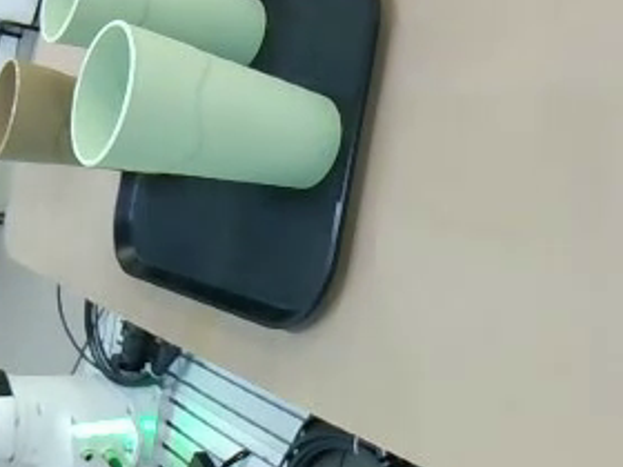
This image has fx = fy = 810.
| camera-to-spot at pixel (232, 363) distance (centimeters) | 60.4 |
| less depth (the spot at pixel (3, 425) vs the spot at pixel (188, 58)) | spot at pixel (188, 58) |
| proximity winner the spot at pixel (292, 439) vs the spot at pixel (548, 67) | spot at pixel (548, 67) |
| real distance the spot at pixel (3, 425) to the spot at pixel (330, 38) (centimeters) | 64.1 |
